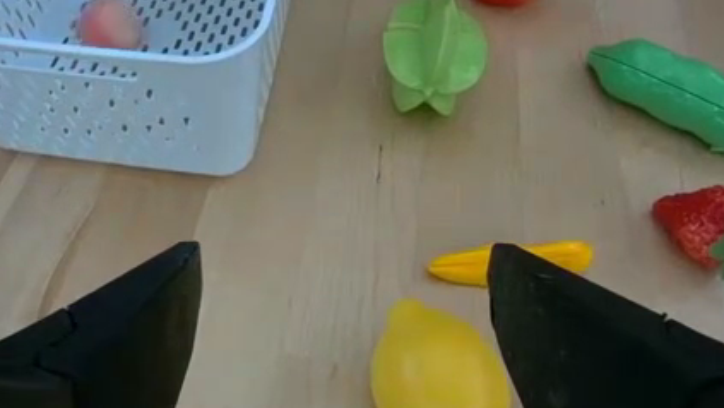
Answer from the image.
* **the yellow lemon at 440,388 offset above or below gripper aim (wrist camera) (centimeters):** 7 down
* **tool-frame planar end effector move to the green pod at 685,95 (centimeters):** 17 to the right, 0 up
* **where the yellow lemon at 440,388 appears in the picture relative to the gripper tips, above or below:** below
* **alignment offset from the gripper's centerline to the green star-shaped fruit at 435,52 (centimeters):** 5 to the right, 2 up
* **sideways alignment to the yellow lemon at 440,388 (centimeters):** 4 to the right
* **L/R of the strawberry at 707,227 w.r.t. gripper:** right
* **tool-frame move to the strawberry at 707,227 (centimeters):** 16 to the right, 4 down, 10 forward
